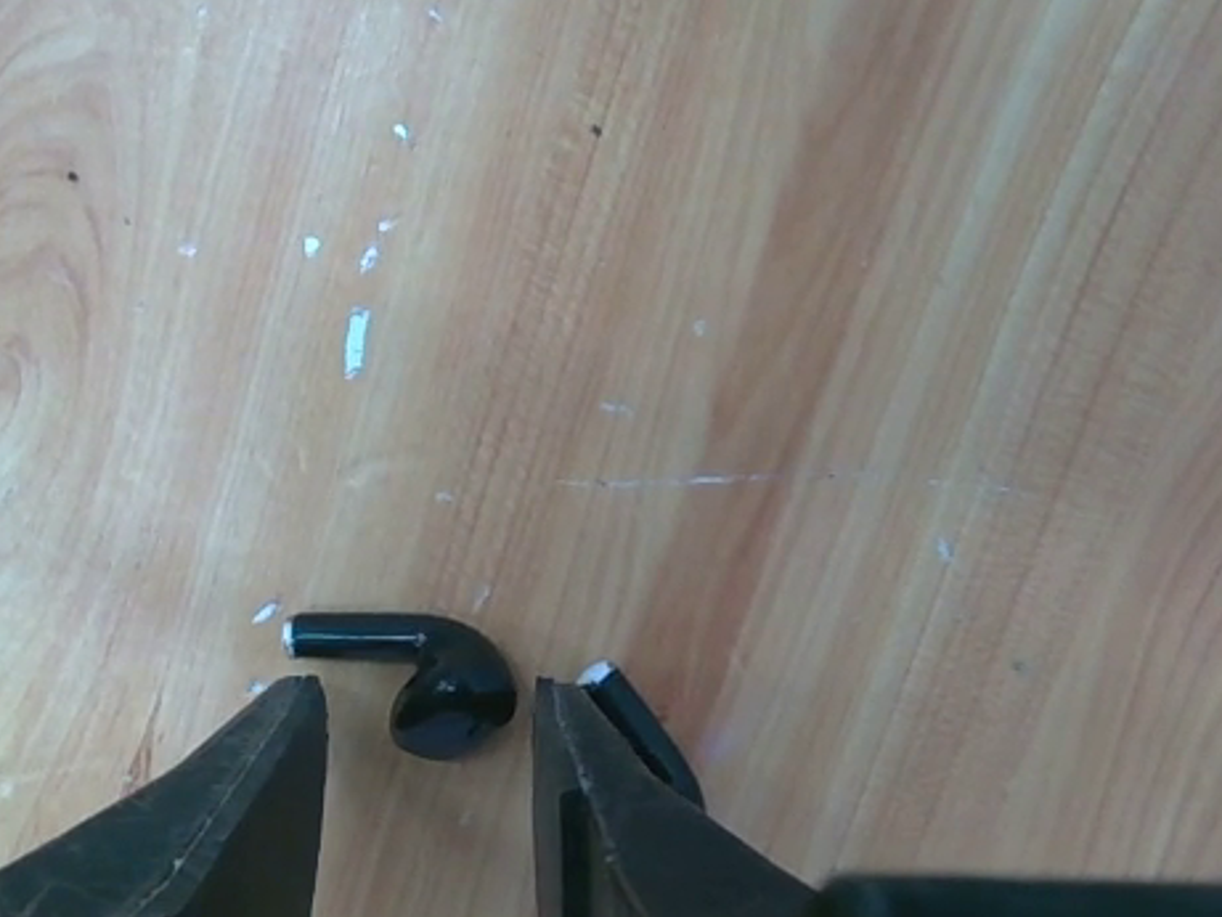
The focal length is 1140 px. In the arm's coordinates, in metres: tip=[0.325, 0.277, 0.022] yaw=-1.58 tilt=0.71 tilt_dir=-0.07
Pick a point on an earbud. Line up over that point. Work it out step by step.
Earbud: at (451, 703)
Where the gripper would land: (415, 710)
Gap right in the picture ≈ 0.005 m
Gap up in the picture ≈ 0.001 m
Picture right, in the arm's axes = (cos(yaw), sin(yaw)) = (cos(-1.58), sin(-1.58)) = (-0.009, -1.000)
Picture up, in the arm's axes = (-sin(yaw), cos(yaw)) = (1.000, -0.009)
Move = gap right × picture right + gap up × picture up = 0.005 × (-0.009, -1.000) + 0.001 × (1.000, -0.009) = (0.001, -0.005) m
Goal = tip + move = (0.325, 0.277) + (0.001, -0.005) = (0.326, 0.272) m
Distance to move = √(0.001² + (-0.005)²) = 0.005 m
Already lined up (within 0.02 m)? 0.005 < 0.02, so yes
